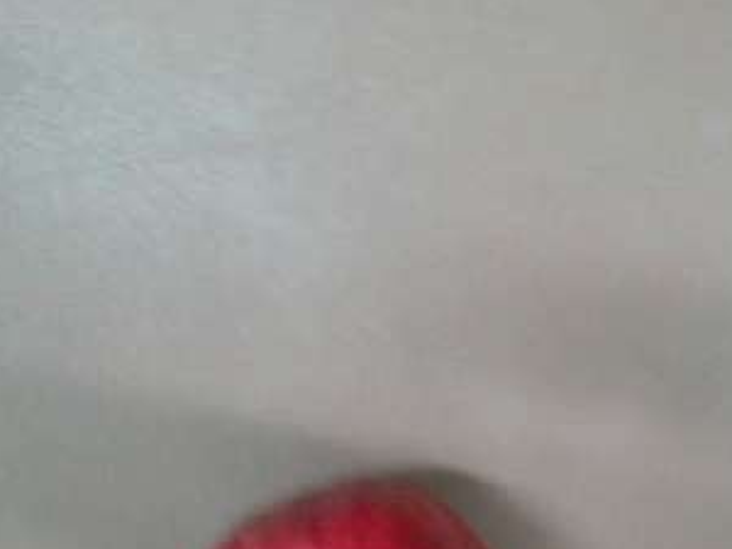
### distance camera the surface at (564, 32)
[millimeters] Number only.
228

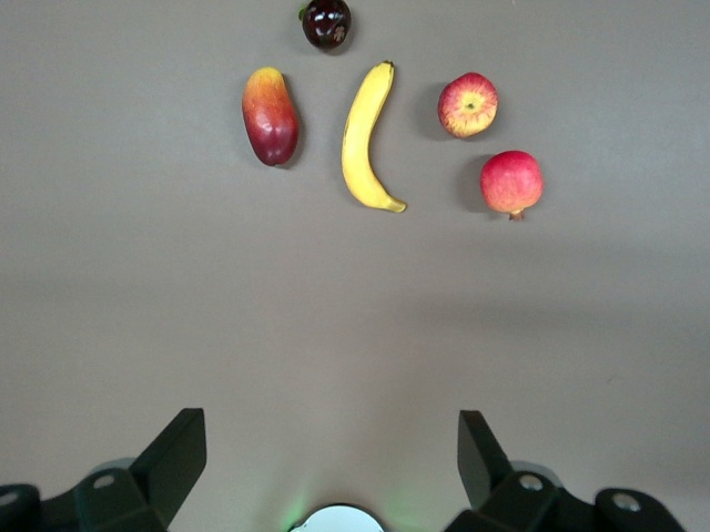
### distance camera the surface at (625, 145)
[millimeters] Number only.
562

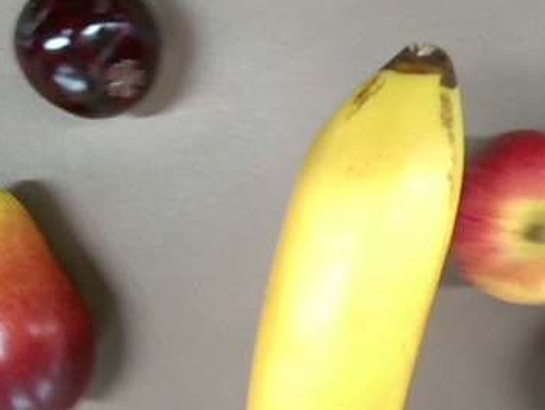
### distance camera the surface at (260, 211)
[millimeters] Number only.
309

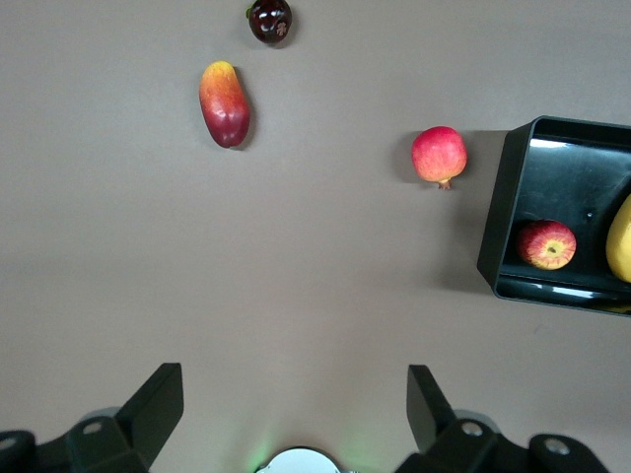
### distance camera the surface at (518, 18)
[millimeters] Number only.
535

